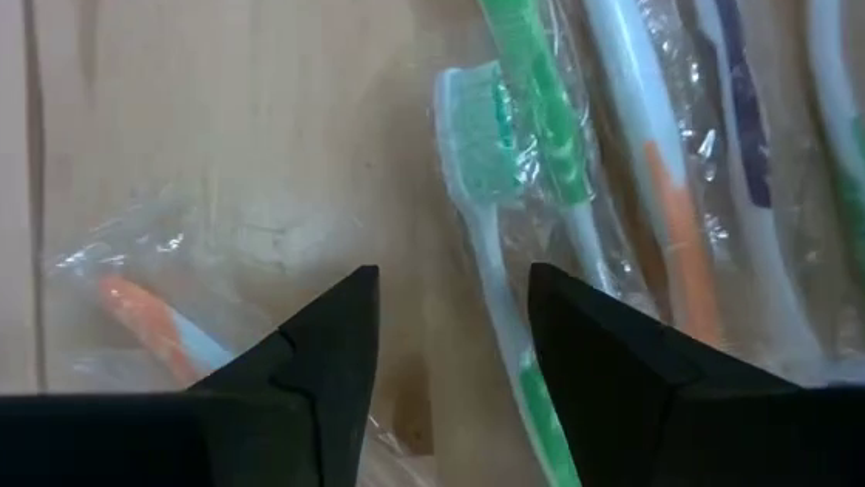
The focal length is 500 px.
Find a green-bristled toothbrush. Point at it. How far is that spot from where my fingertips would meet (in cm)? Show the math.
Where the fingertips would meet: at (464, 292), depth ≈ 10.9 cm
Green-bristled toothbrush: at (476, 141), depth ≈ 10.6 cm
Forward = object depth - fingertip depth = 10.6 - 10.9 = -0.3 cm
Right of the fingertips ≈ 0.2 cm
Down from the fingertips ≈ -3.2 cm
Distance = √(forward² + right² + down²) = √((-0.3)² + 0.2² + (-3.2)²) = 3.2 cm
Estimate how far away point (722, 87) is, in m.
0.110
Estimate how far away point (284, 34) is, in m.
0.114
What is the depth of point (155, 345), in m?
0.109
